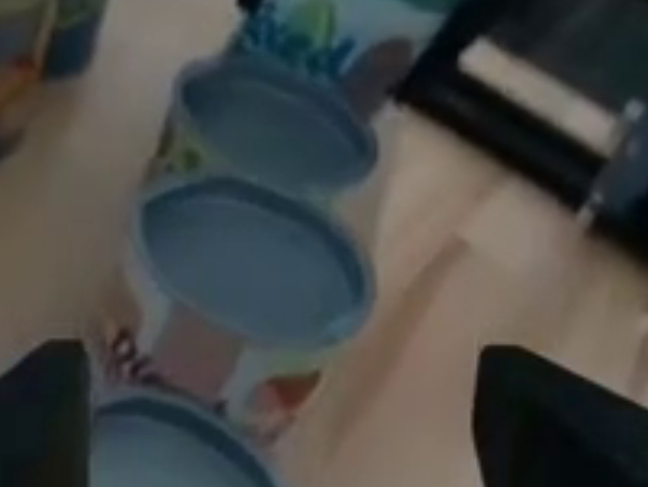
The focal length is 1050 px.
Which is further into the scene, the cans near (246, 275) or pixel (369, 449)? pixel (369, 449)
Which of the two, pixel (559, 327) or pixel (56, 427), is further from the camera? pixel (559, 327)
What's the distance from my viewpoint to pixel (443, 162)? Measure in m. Leave out the unit. 0.769
Distance of pixel (95, 214) from the lens? Measure in m. Leave out the unit. 0.336
depth from camera for pixel (49, 253)
Measure in m. Leave out the unit. 0.314
Guess how far pixel (27, 137) is from the lens. Measure in m. Leave out the unit. 0.352
distance from the cans near (246, 275) to pixel (95, 214)? Measure in m. Leave out the unit. 0.096
Estimate the true distance between pixel (559, 327) and pixel (369, 449). Measure in m. Leave out the unit. 0.199
